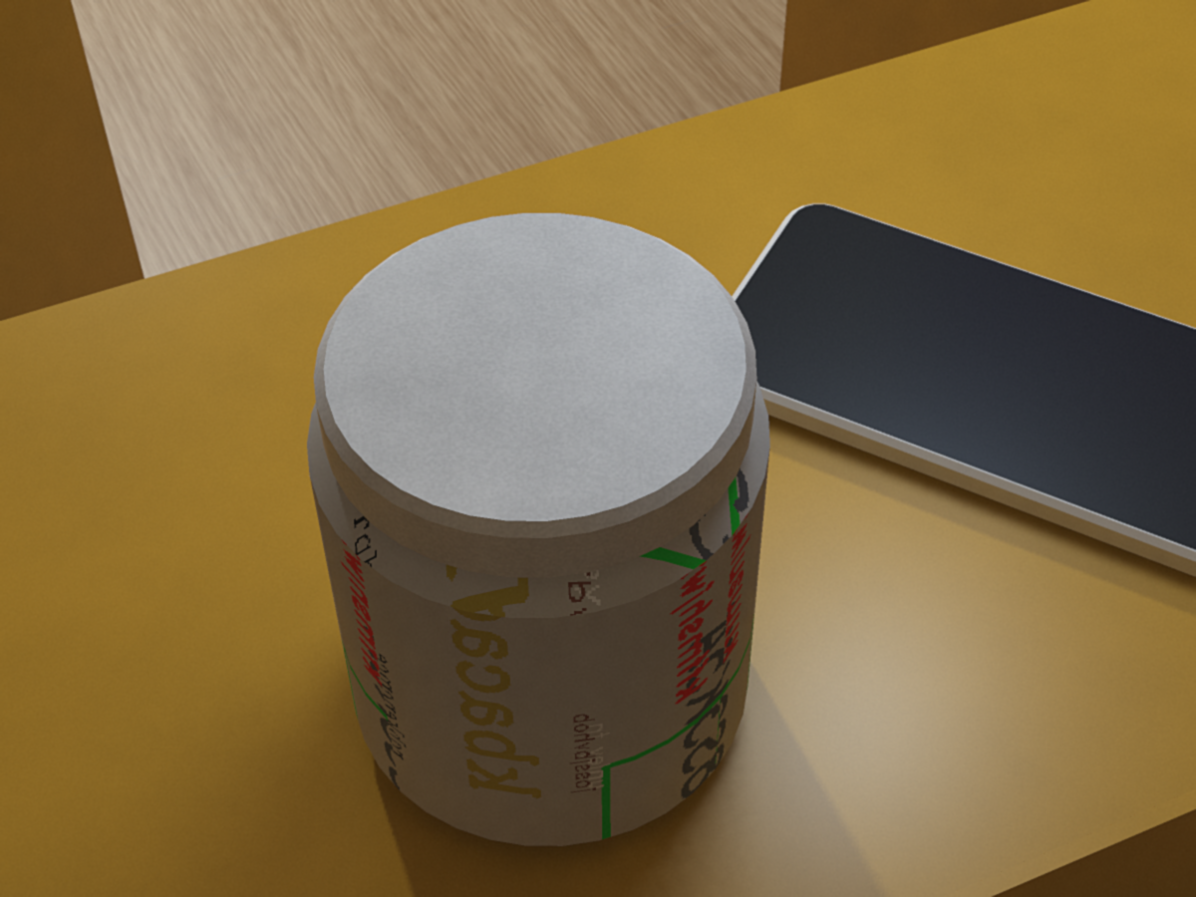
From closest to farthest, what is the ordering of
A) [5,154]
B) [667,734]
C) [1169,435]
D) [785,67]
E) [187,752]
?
[667,734] → [187,752] → [1169,435] → [5,154] → [785,67]

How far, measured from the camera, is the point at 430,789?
385mm

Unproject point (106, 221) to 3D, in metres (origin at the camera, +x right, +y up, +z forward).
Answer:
(-0.186, 0.086, 0.719)

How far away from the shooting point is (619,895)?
1.271 feet

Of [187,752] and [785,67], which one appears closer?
[187,752]

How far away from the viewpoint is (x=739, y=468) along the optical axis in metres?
0.339

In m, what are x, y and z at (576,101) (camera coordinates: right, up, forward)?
(-0.012, 0.199, 1.089)

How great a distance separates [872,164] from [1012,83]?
0.057 metres

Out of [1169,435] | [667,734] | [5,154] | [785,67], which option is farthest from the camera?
[785,67]

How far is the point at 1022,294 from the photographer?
487mm

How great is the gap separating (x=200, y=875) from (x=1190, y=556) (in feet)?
0.754

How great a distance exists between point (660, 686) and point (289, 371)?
0.169m

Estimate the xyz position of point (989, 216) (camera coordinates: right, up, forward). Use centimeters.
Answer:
(10.7, 6.3, 51.8)

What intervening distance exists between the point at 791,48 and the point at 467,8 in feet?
1.057

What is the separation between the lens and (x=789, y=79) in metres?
0.897

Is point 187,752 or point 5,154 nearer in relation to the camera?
point 187,752

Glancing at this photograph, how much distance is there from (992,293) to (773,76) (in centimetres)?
64.0

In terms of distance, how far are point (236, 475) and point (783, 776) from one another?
6.00 inches

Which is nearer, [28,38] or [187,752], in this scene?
[187,752]

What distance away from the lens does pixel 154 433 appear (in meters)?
0.470

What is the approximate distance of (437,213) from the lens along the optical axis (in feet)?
1.708

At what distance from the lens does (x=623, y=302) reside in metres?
0.349

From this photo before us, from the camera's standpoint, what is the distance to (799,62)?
0.882 meters
